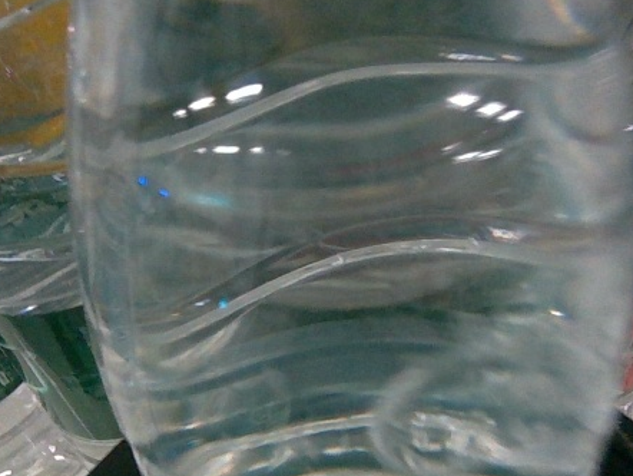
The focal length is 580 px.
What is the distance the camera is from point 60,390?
15.0 cm

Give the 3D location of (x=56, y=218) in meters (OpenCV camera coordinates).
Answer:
(-0.055, -0.004, 0.120)

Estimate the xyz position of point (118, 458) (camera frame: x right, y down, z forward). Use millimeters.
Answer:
(-30, 33, 83)

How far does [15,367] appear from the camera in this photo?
177 mm

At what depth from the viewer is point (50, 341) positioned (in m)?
0.136

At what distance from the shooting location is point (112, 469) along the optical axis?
0.080 meters

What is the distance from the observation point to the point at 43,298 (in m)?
0.129

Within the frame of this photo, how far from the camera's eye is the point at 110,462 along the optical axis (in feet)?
0.271

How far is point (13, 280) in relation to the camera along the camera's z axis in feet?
0.412

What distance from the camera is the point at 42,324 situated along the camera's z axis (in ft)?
0.436
